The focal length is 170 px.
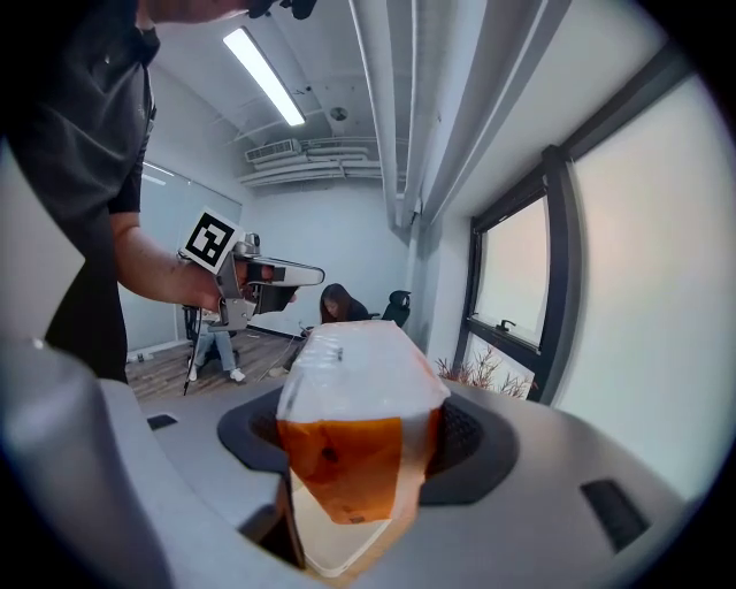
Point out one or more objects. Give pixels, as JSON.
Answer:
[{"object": "tissue pack", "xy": [359, 420]}]

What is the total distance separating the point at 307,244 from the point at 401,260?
1.53m

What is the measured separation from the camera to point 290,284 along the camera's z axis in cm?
23.2

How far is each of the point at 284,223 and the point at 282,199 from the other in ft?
1.61

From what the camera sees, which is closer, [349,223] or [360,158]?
[360,158]

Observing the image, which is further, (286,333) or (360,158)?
(286,333)

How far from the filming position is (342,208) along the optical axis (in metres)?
2.59

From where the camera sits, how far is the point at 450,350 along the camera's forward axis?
1418 millimetres

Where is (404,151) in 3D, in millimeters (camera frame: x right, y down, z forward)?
(515, -2052, 2042)

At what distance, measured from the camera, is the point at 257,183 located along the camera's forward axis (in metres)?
2.48

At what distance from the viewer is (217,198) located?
2.13 meters

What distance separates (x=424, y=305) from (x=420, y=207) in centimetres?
118.6

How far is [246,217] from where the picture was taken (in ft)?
9.17

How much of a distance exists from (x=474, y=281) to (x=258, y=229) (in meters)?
3.45

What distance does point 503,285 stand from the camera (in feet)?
3.08

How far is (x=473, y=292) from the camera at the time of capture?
1.29 meters

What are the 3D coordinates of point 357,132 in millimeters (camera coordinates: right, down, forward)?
(-153, -2252, 1896)

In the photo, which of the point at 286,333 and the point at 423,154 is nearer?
the point at 423,154
